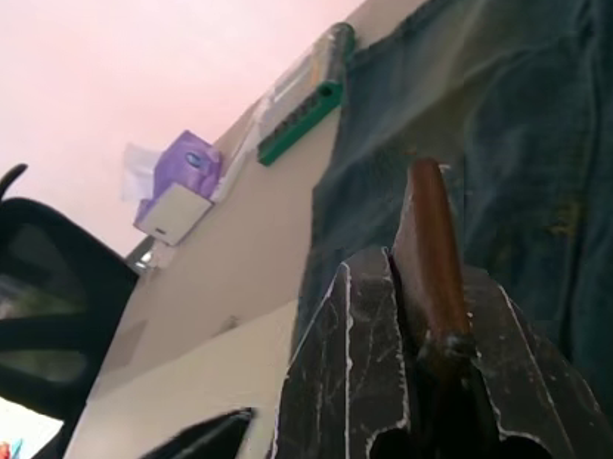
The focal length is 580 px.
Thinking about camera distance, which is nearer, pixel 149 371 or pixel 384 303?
pixel 384 303

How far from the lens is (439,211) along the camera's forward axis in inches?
2.82

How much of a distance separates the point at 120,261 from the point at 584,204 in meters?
0.903

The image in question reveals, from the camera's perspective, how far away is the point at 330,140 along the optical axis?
54.1 cm

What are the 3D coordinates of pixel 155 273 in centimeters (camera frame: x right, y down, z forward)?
(-20.1, 5.9, 81.5)

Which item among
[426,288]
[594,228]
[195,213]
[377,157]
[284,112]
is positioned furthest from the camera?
[195,213]

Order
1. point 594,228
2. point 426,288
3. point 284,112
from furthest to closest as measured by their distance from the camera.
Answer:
point 284,112 > point 594,228 > point 426,288

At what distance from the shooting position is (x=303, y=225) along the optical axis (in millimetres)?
493

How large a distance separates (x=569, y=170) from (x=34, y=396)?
49.13 inches

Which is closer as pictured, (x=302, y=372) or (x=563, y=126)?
(x=302, y=372)

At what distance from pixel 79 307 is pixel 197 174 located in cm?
49.8

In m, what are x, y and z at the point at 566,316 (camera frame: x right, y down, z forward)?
(0.099, 0.033, 0.214)

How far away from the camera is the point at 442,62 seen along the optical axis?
1.333ft

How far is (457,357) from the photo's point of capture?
2.42 inches

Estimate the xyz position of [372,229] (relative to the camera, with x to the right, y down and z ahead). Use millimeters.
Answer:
(43, 0, 370)

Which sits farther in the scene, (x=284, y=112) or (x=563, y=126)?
(x=284, y=112)

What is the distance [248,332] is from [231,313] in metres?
0.054

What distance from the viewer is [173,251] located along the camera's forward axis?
803 mm

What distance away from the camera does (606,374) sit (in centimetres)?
18.8

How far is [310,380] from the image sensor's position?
2.58 inches

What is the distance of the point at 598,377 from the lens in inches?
7.47

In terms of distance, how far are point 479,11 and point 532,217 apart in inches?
8.23
